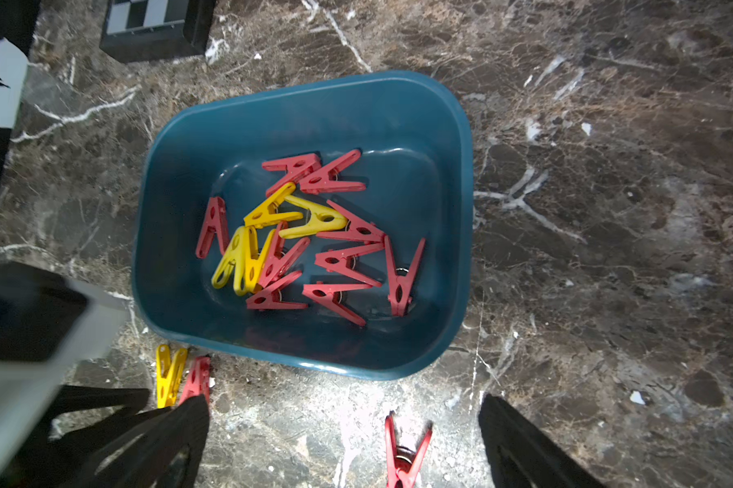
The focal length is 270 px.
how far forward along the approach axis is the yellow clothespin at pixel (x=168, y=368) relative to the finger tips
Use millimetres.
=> 133 mm
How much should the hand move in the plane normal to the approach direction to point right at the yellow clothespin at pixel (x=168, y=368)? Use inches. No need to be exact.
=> left 7 in, down 5 in
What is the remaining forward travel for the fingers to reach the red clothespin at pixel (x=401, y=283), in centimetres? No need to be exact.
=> 11 cm
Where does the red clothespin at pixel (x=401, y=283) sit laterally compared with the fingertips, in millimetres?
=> right 42 mm
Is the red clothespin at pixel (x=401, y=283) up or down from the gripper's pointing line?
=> down
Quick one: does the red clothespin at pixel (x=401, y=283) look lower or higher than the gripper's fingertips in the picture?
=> higher
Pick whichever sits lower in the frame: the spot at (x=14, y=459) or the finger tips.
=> the spot at (x=14, y=459)
